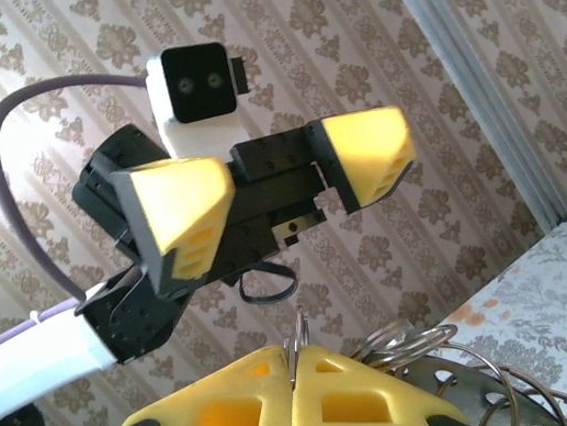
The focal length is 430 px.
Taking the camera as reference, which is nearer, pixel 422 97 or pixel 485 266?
pixel 422 97

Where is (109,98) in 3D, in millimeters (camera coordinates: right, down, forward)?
(-278, -183, 679)

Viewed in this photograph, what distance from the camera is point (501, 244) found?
32.58 inches

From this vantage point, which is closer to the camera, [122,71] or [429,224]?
[122,71]

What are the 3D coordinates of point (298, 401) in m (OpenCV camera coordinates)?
(0.002, 0.030, 0.068)

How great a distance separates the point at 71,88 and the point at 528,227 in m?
0.86

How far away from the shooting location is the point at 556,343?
573mm

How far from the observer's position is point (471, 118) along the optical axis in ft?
2.56

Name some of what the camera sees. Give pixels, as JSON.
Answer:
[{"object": "keyring", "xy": [503, 407]}]

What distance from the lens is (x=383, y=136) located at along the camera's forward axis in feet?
0.72

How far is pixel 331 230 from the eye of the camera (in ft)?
2.52

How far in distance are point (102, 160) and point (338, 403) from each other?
0.856ft

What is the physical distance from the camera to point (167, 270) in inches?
6.81

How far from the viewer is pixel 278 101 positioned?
724 millimetres

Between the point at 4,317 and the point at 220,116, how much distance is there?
25.81 inches

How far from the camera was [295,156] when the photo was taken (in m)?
0.26

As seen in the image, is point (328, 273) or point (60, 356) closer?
point (60, 356)

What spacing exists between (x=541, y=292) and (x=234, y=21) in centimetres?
65.4
